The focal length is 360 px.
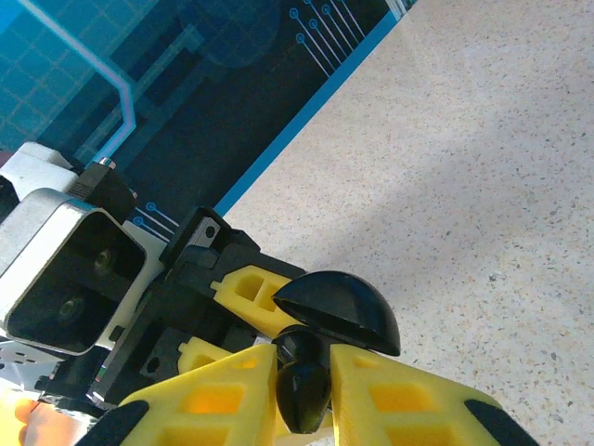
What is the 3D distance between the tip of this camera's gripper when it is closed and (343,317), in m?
0.018

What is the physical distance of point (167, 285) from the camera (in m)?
0.158

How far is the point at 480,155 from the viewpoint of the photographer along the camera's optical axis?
377 mm

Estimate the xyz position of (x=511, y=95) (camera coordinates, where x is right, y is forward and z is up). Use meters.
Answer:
(0.235, 0.396, 0.145)

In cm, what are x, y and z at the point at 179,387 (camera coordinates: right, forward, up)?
(-2.2, 6.8, -3.0)

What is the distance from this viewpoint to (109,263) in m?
0.122

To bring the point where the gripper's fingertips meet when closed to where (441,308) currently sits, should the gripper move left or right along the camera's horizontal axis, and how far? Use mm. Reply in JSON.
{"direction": "right", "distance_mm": 121}

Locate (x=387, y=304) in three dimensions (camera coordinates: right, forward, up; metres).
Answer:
(0.026, 0.107, -0.023)

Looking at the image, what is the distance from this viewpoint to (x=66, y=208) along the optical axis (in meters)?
0.106

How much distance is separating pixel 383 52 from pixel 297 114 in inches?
8.02

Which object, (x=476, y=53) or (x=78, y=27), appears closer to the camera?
(x=476, y=53)

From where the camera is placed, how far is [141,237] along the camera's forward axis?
0.163 metres

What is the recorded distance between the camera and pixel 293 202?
0.551 meters

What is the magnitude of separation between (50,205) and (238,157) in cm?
64.2

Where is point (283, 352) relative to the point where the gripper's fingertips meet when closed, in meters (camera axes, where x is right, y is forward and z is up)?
(-0.006, 0.017, -0.003)

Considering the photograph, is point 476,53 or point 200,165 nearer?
point 476,53

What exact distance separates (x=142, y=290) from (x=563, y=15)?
20.78 inches

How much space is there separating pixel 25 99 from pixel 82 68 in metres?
0.096

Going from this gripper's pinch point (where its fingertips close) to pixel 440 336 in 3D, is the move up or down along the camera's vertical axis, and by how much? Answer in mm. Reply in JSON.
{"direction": "down", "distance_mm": 56}

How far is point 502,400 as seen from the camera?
9.69 inches

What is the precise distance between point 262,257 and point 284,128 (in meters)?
0.637

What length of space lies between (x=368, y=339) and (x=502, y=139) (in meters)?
0.350

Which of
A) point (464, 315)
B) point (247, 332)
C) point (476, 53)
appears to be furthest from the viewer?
point (476, 53)

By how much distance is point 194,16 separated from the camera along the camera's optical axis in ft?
1.990

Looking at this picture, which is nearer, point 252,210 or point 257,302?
point 257,302

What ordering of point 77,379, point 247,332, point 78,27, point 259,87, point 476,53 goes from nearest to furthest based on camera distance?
point 247,332
point 77,379
point 476,53
point 78,27
point 259,87

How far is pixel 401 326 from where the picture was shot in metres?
0.325
